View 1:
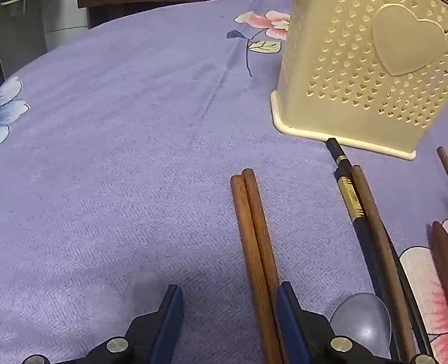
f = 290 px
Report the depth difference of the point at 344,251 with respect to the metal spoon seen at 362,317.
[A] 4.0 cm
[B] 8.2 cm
[A] 4.0 cm
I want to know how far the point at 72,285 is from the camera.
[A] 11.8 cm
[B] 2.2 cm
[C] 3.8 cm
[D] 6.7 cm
[A] 11.8 cm
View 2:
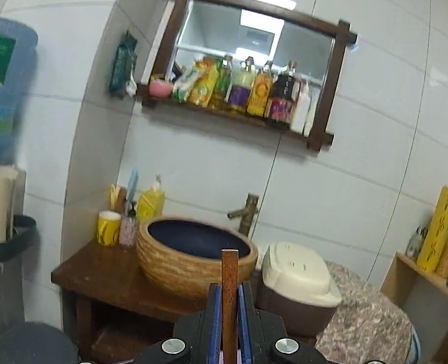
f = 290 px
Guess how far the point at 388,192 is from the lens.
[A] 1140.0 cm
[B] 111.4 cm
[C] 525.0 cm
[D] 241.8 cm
[B] 111.4 cm
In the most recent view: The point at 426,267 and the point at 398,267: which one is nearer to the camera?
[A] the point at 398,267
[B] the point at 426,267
[B] the point at 426,267
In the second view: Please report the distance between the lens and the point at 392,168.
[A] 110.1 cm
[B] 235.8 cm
[A] 110.1 cm
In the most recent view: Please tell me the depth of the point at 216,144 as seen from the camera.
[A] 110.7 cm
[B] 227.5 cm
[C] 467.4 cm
[A] 110.7 cm
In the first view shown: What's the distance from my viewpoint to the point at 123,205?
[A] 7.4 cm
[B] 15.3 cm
[B] 15.3 cm
